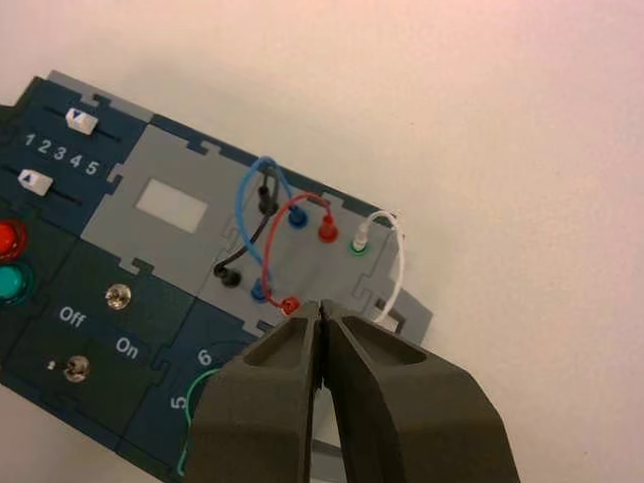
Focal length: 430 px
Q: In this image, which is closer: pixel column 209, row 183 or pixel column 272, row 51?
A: pixel column 209, row 183
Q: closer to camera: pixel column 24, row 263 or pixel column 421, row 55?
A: pixel column 24, row 263
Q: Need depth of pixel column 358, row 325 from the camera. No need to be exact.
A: 5 inches
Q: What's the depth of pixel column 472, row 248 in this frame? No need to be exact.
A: 15 inches
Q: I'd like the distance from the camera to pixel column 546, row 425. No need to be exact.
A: 14 inches
